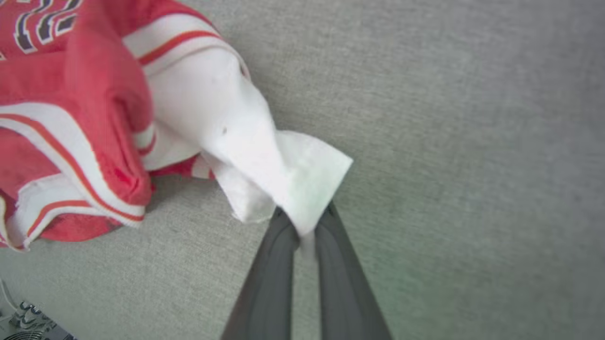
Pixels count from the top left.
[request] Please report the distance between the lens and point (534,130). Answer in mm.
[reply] approximately 102 mm
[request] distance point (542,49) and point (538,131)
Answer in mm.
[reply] approximately 40 mm
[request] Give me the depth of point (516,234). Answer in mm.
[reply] approximately 102 mm
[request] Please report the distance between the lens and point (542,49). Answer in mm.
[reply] approximately 104 mm
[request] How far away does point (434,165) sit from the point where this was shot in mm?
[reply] approximately 108 mm
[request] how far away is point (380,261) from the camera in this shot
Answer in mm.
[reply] approximately 111 mm
